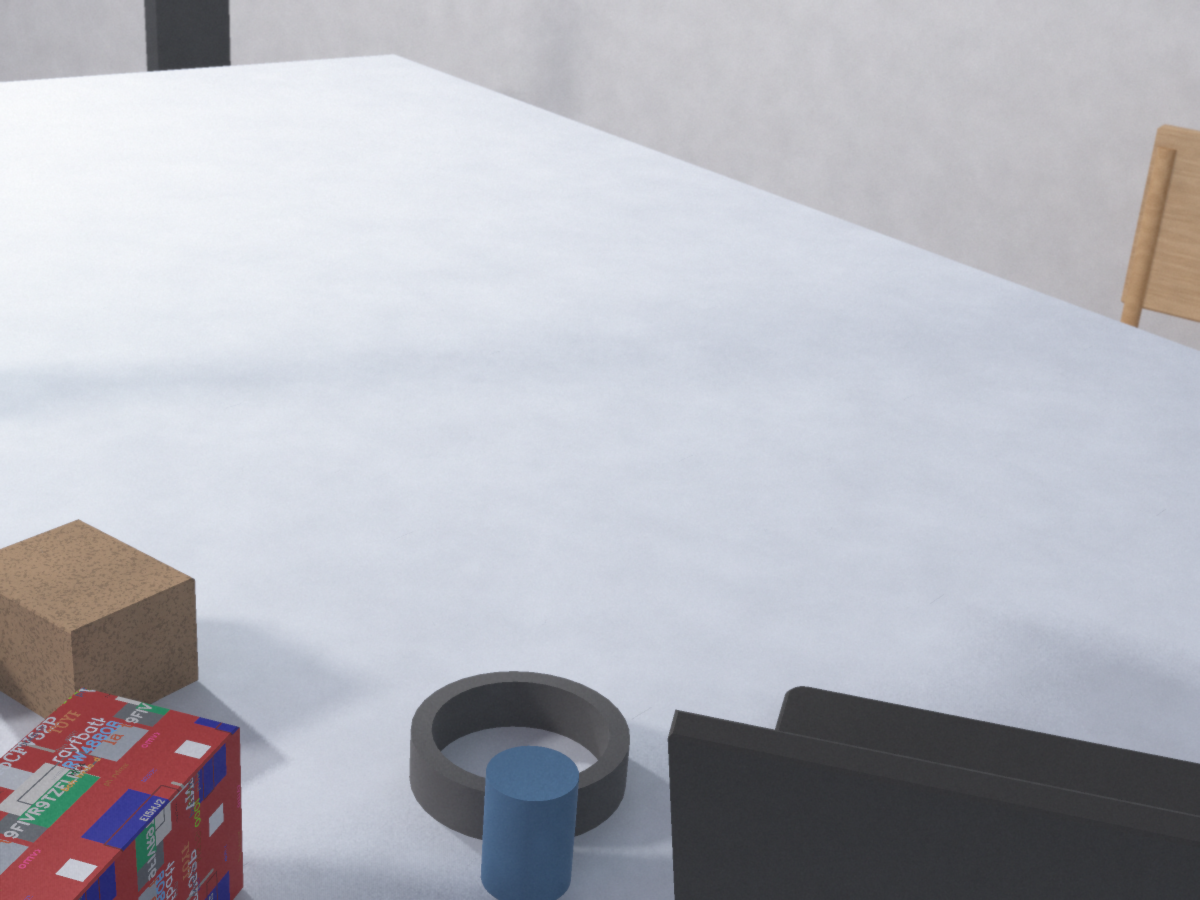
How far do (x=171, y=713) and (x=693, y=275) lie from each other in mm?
832

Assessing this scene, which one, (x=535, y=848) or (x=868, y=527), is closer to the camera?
(x=535, y=848)

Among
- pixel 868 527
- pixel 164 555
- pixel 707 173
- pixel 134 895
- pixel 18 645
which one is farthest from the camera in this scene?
pixel 707 173

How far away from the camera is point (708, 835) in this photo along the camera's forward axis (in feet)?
1.38

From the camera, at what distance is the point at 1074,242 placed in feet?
9.22

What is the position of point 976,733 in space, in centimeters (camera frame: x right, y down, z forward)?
(17.1, 12.9, 74.2)

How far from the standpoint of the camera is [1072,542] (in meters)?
0.95

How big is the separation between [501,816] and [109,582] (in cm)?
22.5

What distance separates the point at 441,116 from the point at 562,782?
1.30 metres

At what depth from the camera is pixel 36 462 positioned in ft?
3.13

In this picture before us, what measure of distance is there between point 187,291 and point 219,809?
0.71 metres

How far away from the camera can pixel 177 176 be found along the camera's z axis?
1524 millimetres

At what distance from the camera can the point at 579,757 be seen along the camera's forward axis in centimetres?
72.4

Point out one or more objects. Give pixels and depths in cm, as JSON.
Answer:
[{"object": "box", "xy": [92, 620], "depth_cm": 69.6}]

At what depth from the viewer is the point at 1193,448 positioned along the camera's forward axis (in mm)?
1099

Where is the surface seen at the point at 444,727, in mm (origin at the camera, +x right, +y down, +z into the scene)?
(-68, 122, 718)

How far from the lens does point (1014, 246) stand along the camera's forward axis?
9.433 ft

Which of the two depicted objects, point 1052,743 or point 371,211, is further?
point 371,211
